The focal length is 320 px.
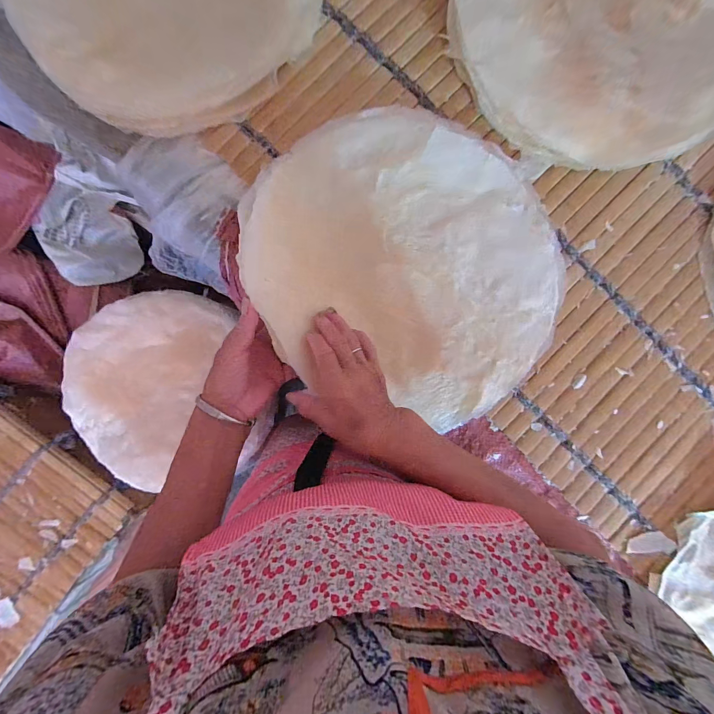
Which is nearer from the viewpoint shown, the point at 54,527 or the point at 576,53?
the point at 576,53

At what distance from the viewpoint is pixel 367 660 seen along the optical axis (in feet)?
0.460

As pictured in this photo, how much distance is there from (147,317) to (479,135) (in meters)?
0.616

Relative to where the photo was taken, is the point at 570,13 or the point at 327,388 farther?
the point at 570,13

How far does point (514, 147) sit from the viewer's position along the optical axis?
0.408 metres

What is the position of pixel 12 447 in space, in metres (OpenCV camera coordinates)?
(-0.705, 0.186, 0.657)

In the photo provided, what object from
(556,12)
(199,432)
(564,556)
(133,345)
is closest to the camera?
(564,556)

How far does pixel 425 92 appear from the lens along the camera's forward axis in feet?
1.335

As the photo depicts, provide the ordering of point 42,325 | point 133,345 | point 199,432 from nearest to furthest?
point 199,432 → point 133,345 → point 42,325

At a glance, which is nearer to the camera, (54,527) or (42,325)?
(54,527)

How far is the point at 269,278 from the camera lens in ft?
1.084

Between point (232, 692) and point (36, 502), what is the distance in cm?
81.4

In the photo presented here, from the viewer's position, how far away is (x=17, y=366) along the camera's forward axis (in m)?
0.721

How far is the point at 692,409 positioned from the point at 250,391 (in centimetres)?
55.6

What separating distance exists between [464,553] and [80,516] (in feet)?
2.636

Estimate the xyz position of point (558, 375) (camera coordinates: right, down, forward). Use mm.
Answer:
(257, 24, 410)

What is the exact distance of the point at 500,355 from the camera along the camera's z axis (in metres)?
0.394

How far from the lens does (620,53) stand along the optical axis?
39.3 cm

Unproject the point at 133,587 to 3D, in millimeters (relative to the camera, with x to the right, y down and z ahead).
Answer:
(-168, 173, 242)

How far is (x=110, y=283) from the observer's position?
77.4 cm

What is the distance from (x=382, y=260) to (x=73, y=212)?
0.731m

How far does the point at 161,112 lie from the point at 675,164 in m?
0.670

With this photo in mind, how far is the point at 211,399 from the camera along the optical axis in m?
0.298
